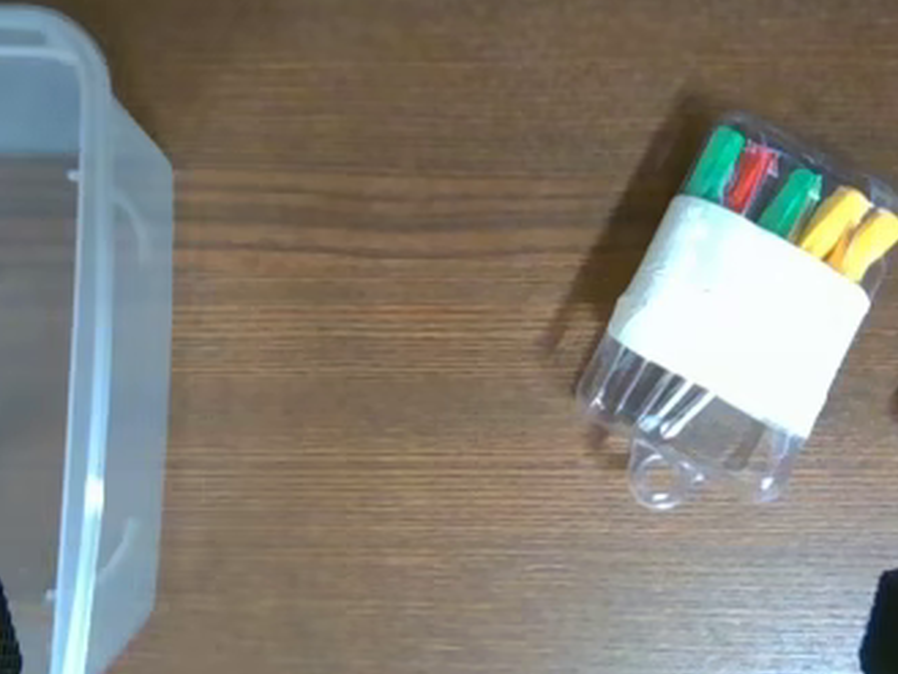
Still short of the container at (746, 304) after the jaws advance 80 mm straight ahead? Reply YES or NO.
YES
How much left-right adjustment before the fingers are lined up with the container at (746, 304)?
99 mm to the right
